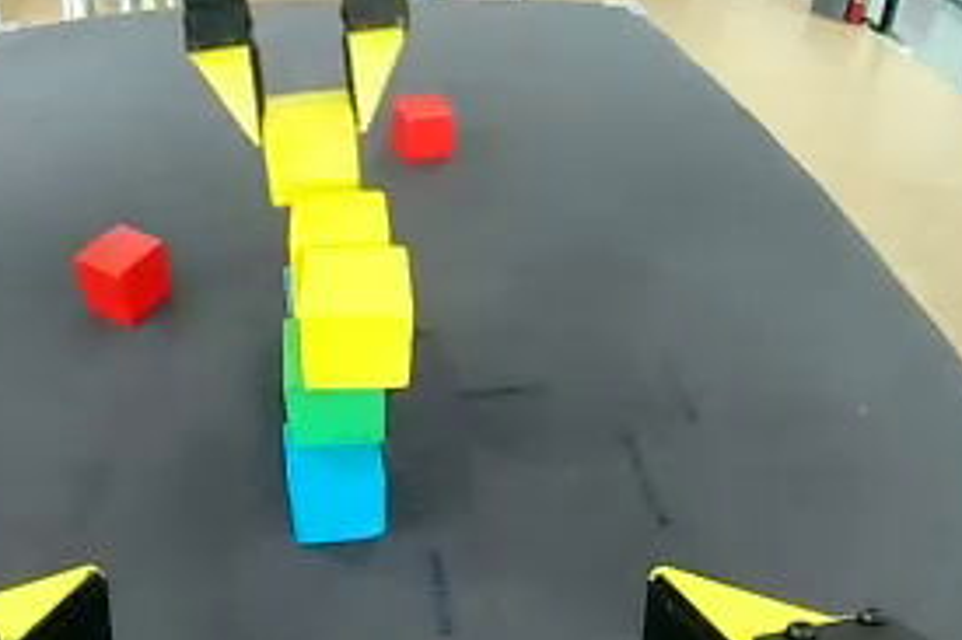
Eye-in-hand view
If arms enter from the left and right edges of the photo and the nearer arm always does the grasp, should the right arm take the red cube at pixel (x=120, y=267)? No
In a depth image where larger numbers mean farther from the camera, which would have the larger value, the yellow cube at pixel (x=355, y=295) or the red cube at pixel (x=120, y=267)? The red cube
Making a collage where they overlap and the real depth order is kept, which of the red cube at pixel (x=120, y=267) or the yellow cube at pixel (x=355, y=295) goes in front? The yellow cube
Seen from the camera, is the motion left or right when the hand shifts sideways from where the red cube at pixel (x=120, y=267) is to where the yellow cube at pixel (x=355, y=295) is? Right
